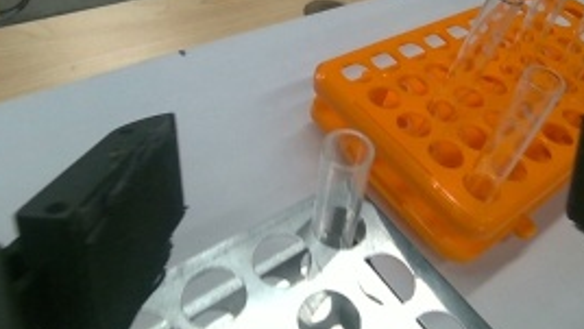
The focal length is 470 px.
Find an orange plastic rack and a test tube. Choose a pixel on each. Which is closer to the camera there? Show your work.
Orange plastic rack: pixel (375, 81), depth ~ 25.5 cm
Test tube: pixel (347, 149), depth ~ 13.8 cm
Comparison: 13.8 < 25.5
Closer: test tube
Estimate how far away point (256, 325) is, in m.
0.13
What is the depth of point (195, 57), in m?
0.32
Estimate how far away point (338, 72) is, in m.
0.25
